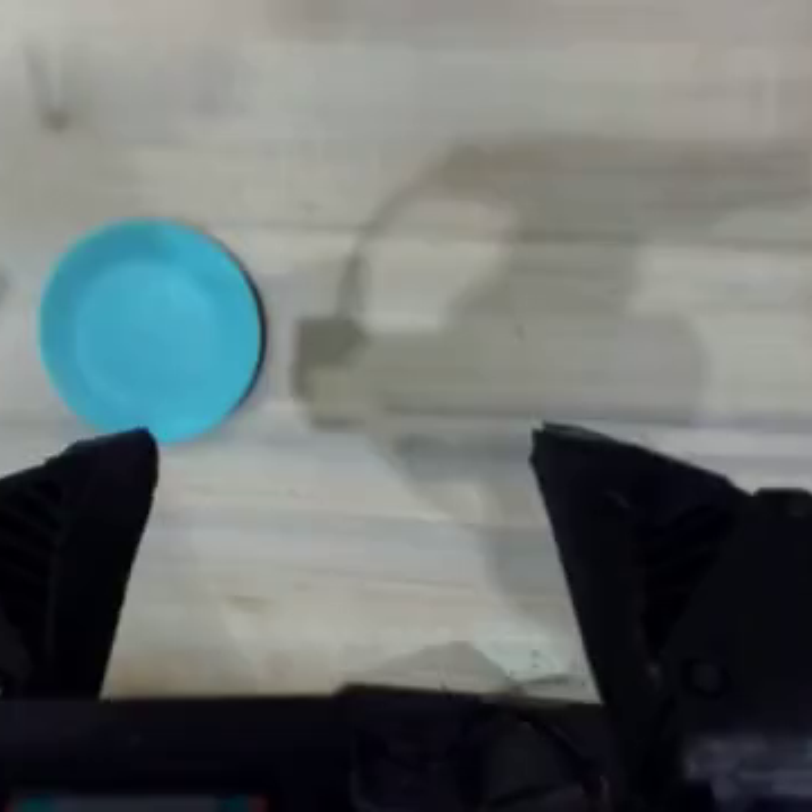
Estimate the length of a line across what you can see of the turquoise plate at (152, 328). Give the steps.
True size ~ 11.7 cm
Edge pixels: (39, 330), (265, 330)
Apparent size = 265 - 39 = 226 px
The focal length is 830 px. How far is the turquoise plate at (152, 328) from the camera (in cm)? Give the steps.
Distance = focal length * true size / apparent size = 830 * 11.7 / 226 = 43.0 cm
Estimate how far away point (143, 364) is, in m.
0.424
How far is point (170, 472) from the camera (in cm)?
43.7
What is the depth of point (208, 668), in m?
0.457
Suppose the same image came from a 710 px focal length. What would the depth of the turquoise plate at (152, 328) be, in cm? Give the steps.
Distance = focal length * true size / apparent size = 710 * 11.7 / 226 = 36.8 cm
